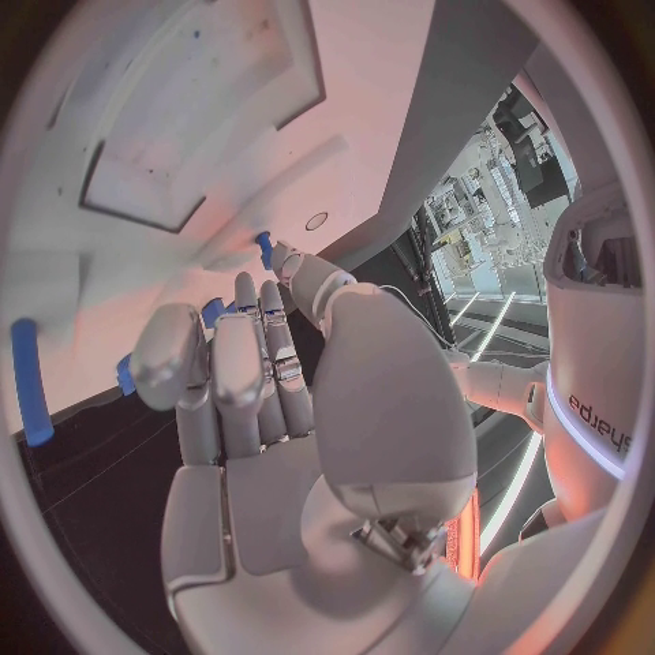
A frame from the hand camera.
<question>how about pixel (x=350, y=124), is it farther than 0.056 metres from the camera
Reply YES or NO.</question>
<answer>YES.</answer>
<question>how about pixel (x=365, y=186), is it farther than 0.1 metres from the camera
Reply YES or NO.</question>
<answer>YES.</answer>
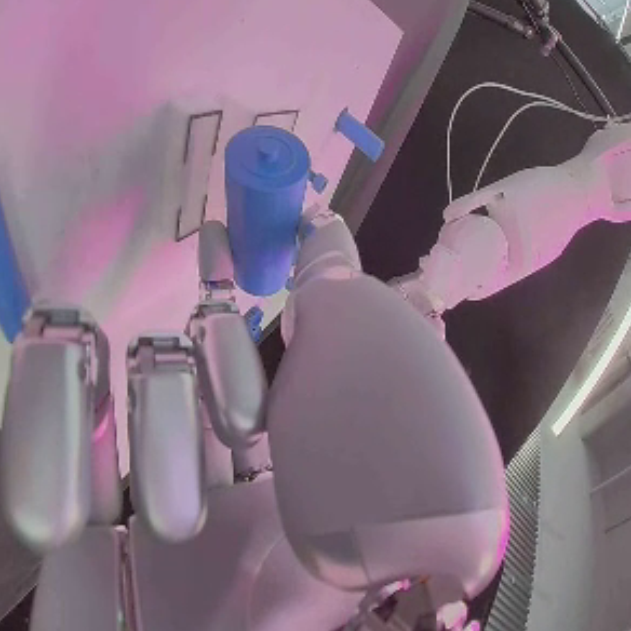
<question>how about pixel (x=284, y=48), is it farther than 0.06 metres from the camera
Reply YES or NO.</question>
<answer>YES.</answer>
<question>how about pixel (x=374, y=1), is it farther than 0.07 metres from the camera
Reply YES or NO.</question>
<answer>YES.</answer>
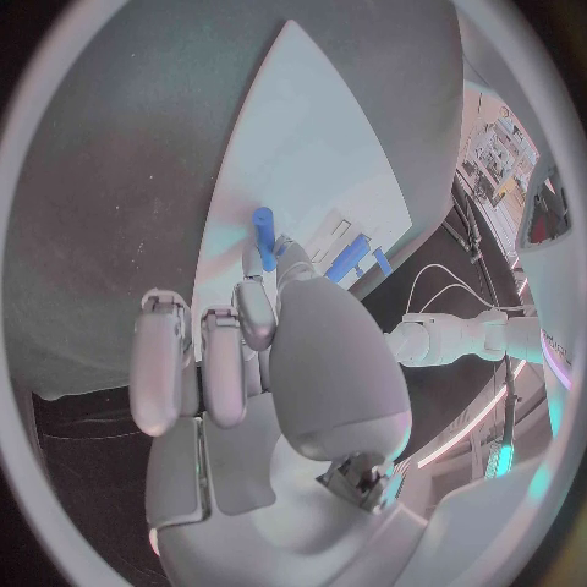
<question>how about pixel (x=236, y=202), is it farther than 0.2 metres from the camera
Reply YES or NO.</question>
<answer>NO.</answer>
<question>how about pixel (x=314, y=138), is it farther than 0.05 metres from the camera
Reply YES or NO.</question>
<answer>YES.</answer>
